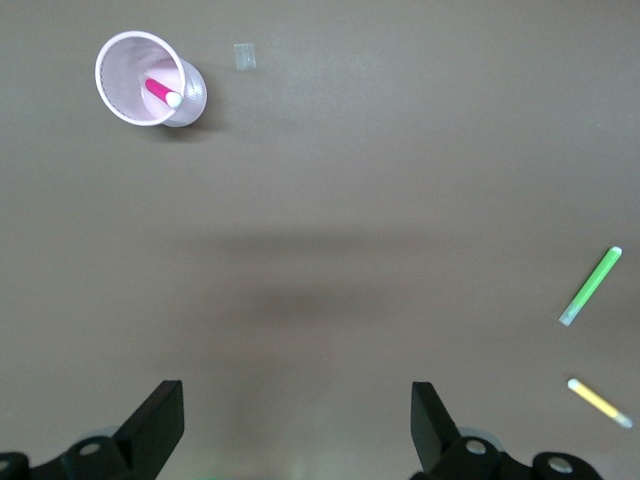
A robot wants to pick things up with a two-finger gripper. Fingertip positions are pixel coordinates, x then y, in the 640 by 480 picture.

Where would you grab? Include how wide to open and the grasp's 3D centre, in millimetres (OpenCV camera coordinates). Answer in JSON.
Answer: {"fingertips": [[162, 86], [208, 81]], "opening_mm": 48, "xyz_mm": [-145, -169, 406]}

